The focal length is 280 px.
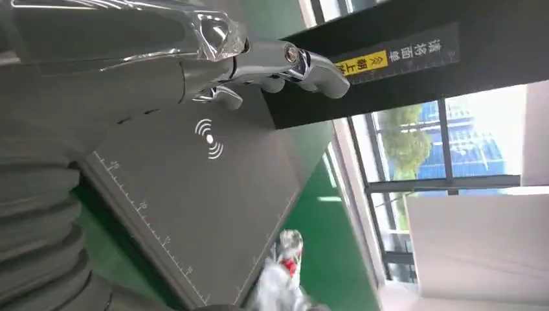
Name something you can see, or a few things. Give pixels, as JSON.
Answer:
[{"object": "post", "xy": [389, 58]}, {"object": "parcel", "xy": [281, 279]}, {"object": "conveyor", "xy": [220, 201]}]

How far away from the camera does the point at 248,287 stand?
343 millimetres

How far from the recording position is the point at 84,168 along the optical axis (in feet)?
0.697

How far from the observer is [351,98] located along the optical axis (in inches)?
14.08
